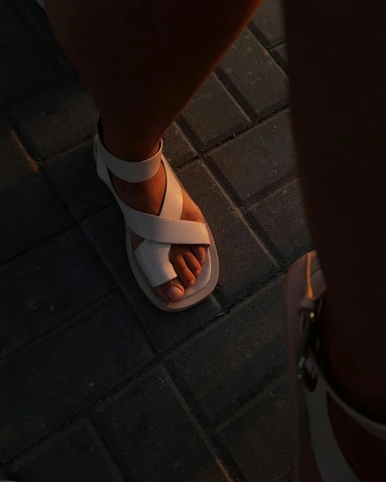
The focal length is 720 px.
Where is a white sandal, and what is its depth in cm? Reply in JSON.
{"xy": [158, 230], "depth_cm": 78.0}
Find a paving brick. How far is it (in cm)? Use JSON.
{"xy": [123, 275], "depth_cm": 80.4}
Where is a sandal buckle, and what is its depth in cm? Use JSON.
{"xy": [305, 351], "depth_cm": 52.1}
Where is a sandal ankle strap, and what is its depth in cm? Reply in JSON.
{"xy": [126, 165], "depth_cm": 73.3}
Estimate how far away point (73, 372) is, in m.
0.76
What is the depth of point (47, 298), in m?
0.79
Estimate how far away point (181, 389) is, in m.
0.76
